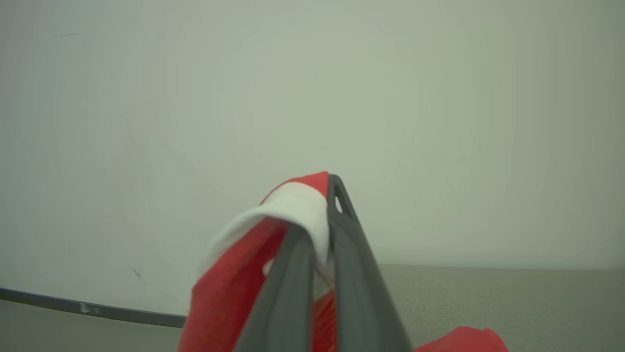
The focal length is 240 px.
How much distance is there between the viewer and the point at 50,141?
0.613 meters

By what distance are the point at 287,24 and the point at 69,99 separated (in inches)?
22.70

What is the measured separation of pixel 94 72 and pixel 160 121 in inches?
7.61

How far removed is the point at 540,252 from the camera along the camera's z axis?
24.78 inches

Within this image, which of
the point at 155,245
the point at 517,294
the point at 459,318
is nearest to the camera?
the point at 459,318

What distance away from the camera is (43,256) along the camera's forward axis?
698 millimetres

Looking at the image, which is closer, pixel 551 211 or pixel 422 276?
pixel 422 276

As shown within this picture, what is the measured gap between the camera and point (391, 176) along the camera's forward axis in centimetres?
60.2

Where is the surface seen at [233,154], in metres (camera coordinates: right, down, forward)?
(-0.195, -0.053, 0.605)

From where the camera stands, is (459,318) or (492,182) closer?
(459,318)

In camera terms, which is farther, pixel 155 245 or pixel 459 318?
pixel 155 245

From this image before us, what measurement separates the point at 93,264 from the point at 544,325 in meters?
1.087

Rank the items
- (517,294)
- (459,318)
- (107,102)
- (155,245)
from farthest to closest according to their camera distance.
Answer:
1. (155,245)
2. (107,102)
3. (517,294)
4. (459,318)

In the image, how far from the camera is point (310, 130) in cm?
58.4

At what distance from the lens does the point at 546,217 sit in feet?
1.990

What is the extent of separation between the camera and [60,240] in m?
0.682

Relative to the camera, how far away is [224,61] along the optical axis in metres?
0.548

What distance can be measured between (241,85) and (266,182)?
23.8 cm

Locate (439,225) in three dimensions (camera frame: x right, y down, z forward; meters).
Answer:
(0.332, 0.129, 0.626)

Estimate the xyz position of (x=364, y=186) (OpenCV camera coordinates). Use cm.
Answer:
(13.4, 2.8, 61.1)

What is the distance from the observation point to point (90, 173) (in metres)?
0.630

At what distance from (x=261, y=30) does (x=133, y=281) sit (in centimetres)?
78.3

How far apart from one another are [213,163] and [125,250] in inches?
15.11
